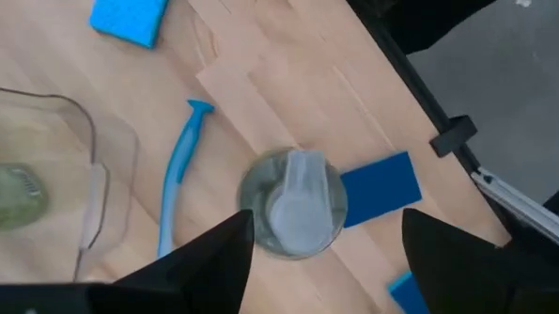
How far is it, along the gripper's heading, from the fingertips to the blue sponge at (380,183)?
24.1 cm

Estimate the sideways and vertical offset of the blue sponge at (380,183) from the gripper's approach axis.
right: 8.2 cm, down: 8.2 cm

